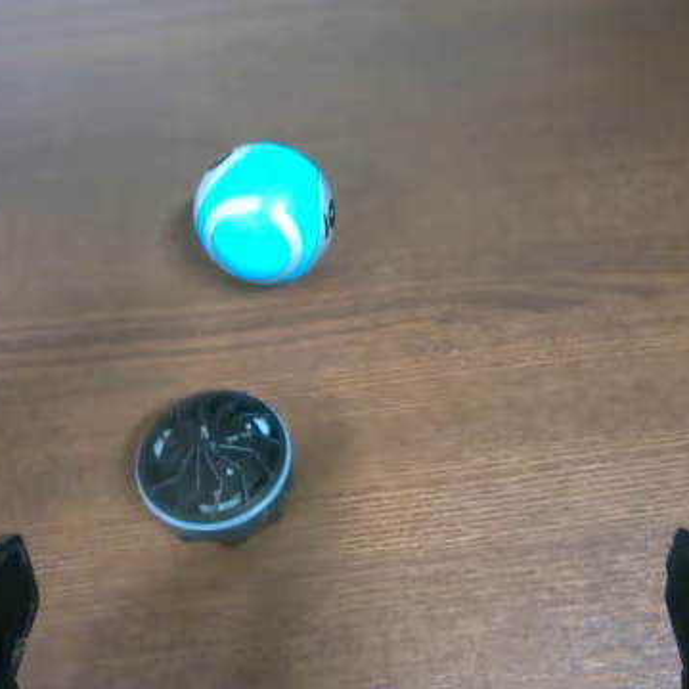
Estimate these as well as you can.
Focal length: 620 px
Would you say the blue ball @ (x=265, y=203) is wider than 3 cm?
yes
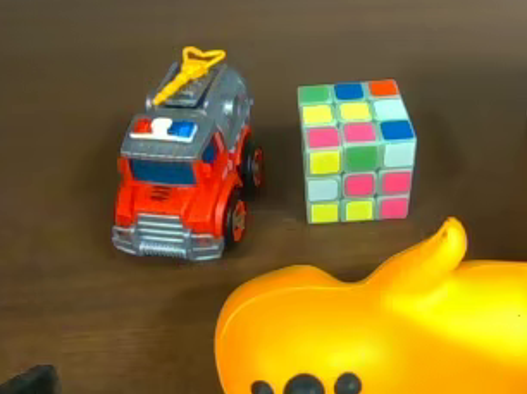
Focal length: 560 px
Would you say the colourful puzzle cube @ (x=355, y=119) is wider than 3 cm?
yes
